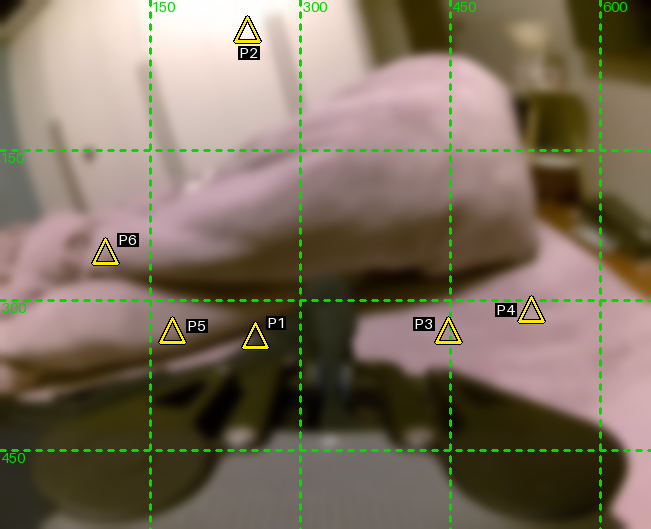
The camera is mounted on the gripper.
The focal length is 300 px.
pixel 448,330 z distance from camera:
255 millimetres
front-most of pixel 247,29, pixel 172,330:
pixel 172,330
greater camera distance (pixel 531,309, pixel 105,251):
pixel 105,251
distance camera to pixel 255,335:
320 millimetres
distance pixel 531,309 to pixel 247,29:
1877 millimetres
